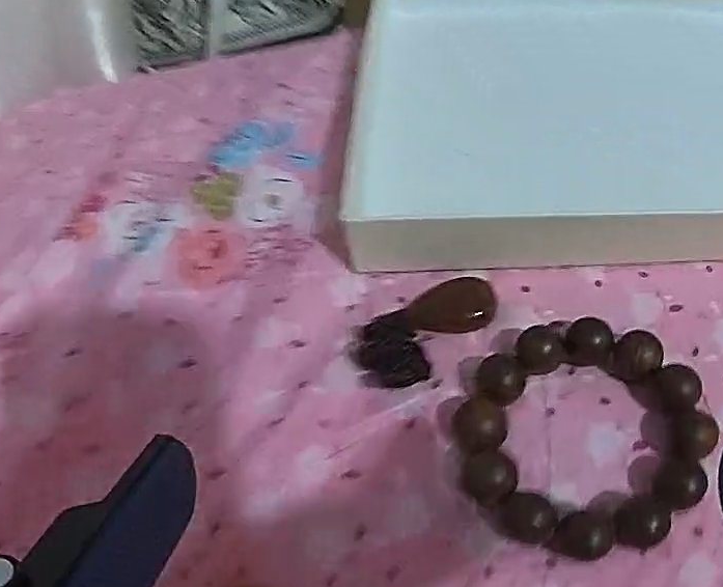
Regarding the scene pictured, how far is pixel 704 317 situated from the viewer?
0.785ft

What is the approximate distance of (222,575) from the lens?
0.20 meters

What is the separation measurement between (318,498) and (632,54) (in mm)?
321

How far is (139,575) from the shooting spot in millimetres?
89

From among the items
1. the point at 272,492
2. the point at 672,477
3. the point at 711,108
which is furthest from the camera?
the point at 711,108

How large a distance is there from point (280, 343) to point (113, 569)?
0.18m

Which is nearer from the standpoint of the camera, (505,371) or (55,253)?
(505,371)

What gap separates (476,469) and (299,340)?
0.09m

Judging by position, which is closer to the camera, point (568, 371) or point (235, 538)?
point (235, 538)

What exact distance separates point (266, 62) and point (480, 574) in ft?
1.09

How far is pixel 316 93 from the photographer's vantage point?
355 millimetres

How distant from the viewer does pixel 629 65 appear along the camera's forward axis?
35.1 centimetres

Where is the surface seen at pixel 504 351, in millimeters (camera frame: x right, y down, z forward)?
(56, 23, 247)

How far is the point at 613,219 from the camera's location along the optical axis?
24.0cm

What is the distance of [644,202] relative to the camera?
0.927 ft

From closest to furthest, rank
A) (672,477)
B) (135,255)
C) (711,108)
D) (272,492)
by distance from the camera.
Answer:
(672,477) → (272,492) → (135,255) → (711,108)

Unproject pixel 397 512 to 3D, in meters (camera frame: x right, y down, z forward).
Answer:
(0.011, 0.075, 0.212)

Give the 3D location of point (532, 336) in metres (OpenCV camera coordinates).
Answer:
(0.063, 0.016, 0.233)

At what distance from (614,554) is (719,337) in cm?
10.3

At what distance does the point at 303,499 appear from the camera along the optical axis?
8.63 inches

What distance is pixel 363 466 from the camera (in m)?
0.23

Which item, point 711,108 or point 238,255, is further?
point 711,108

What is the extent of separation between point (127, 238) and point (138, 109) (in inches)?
5.09
